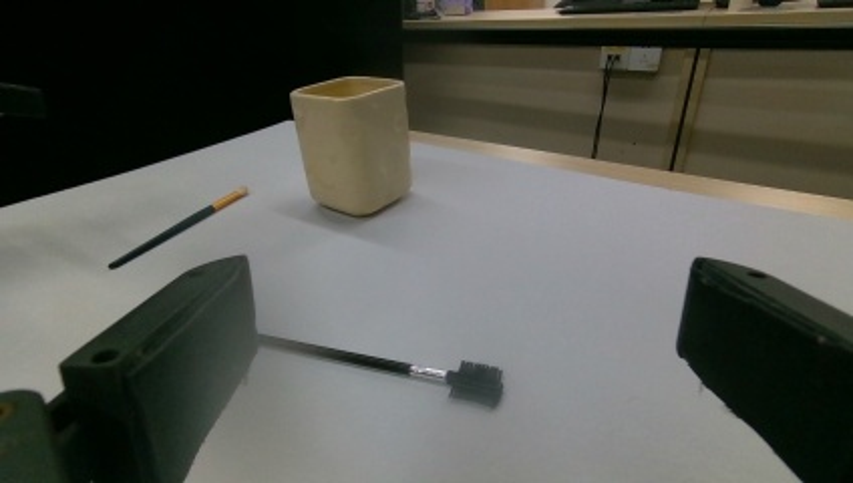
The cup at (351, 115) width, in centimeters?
About 9.7 cm.

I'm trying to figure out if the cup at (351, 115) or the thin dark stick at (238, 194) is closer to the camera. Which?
The cup.

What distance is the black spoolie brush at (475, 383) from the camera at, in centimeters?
About 22.4 cm.

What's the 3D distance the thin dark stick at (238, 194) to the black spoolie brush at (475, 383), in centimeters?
About 35.0 cm.

